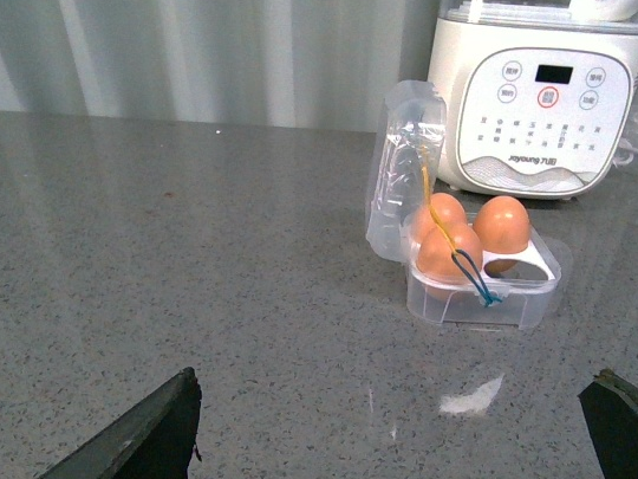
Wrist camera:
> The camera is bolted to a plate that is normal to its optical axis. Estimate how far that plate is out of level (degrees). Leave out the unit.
63
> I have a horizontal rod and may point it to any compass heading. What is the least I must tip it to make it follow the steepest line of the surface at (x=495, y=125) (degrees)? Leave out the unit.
87
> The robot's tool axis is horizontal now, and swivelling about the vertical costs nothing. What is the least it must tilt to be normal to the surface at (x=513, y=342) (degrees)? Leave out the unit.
90
